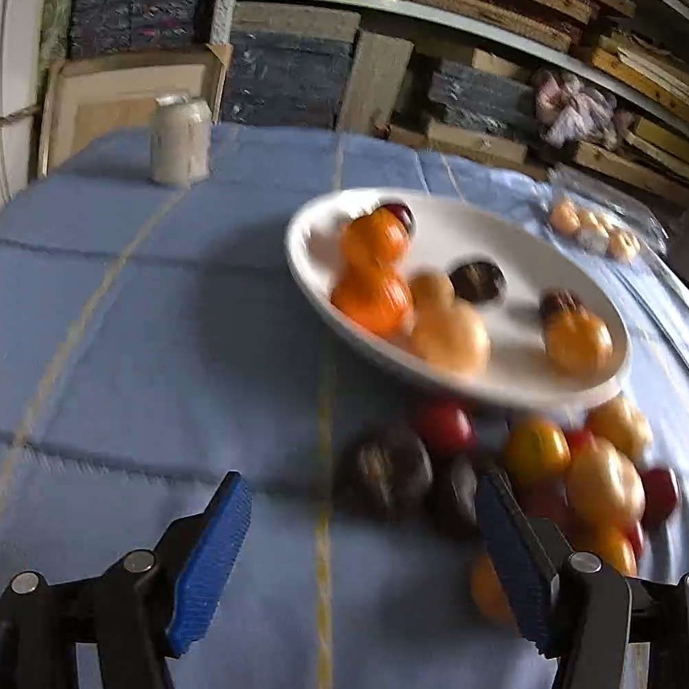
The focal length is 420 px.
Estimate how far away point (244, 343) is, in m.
0.239
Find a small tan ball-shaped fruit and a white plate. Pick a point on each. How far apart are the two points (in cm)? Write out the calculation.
Small tan ball-shaped fruit: at (448, 338), depth ≈ 22.4 cm
White plate: at (455, 233), depth ≈ 37.3 cm
Gap across the image ≈ 11.8 cm
Depth gap = 37.3 − 22.4 = 14.9 cm
Total distance = √(gap across the image² + depth gap²) = √(11.8² + 14.9²) = 19.0 cm
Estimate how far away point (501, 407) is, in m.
0.203
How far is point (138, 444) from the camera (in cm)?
17.8
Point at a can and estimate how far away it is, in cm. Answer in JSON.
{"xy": [181, 118], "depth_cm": 32.5}
